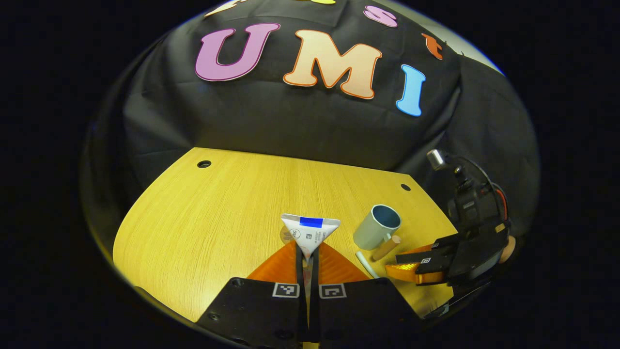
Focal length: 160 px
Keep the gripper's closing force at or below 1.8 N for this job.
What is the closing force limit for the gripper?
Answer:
The gripper's closing force limit is 1.8 N.
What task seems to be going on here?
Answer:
A gripper seems to be handling a white tube near a mug on the table, with a second gripper close by.
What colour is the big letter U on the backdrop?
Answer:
Purple
Checking: how far is the point at (203, 223) from my camera right now, in millimetres?
Answer:
Approximately 290 millimeters.
What's the distance from my viewpoint to the counter at (218, 218), in millimetres?
Answer:
Approximately 318 millimeters.
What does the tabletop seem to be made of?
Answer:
Light wood or wood laminate
